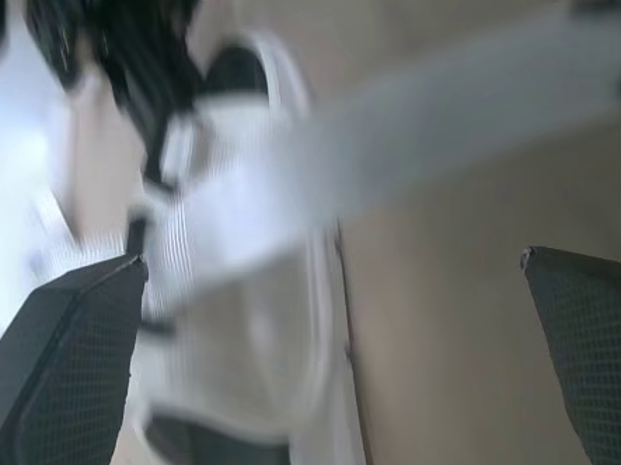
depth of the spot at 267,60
22.1 centimeters

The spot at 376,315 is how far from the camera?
16.3 centimeters

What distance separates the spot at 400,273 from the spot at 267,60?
11.1 centimeters

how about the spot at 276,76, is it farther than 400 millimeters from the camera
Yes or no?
no

